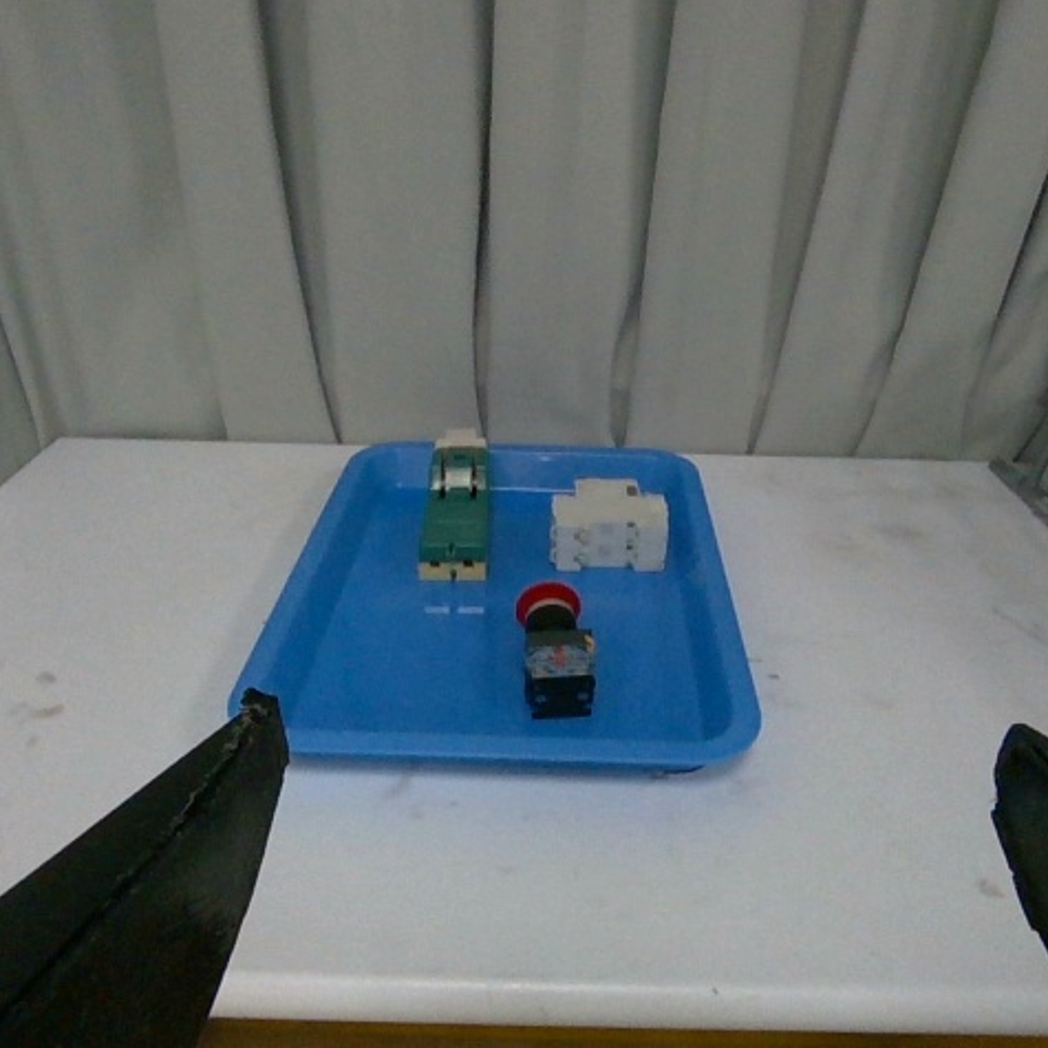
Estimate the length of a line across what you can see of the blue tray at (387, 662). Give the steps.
Actual span: about 25.9 cm
Edges: (282, 598), (734, 612)
Span in the image = sqrt((734 - 282)^2 + (612 - 598)^2) = 452 px
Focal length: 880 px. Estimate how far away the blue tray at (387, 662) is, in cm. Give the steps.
Distance from the camera = focal length * actual span / span in the image = 880 * 25.9 / 452 = 50.4 cm
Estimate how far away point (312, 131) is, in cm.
59.9
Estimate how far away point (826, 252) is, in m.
0.64
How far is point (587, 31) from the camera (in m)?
0.56
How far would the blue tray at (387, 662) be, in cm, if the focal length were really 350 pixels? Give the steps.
Distance from the camera = focal length * actual span / span in the image = 350 * 25.9 / 452 = 20.1 cm
